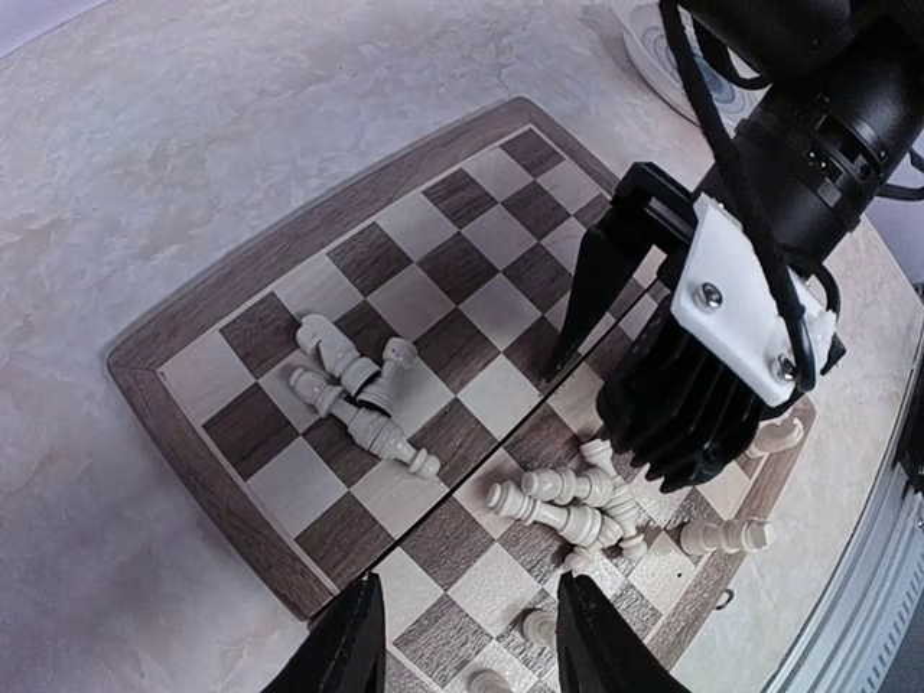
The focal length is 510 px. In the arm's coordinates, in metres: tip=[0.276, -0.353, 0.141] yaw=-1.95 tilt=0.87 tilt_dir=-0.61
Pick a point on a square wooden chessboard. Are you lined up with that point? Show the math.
Square wooden chessboard: at (443, 251)
Going straight down, the gripper lands at: (400, 571)
Error right in the image ≈ 0.018 m
Error up in the image ≈ 0.147 m
Image right, in the arm's axes = (cos(yaw), sin(yaw)) = (cos(-1.95), sin(-1.95)) = (-0.370, -0.929)
Image up, in the arm's axes = (-sin(yaw), cos(yaw)) = (0.929, -0.370)
Move = error right × image right + error up × image up = 0.018 × (-0.370, -0.929) + 0.147 × (0.929, -0.370) = (0.130, -0.071) m
Target = tip + move = (0.276, -0.353) + (0.130, -0.071) = (0.406, -0.424) m
Distance to move = √(0.130² + (-0.071)²) = 0.148 m
Lined up (within 0.02 m)? 0.148 ≥ 0.02, so no
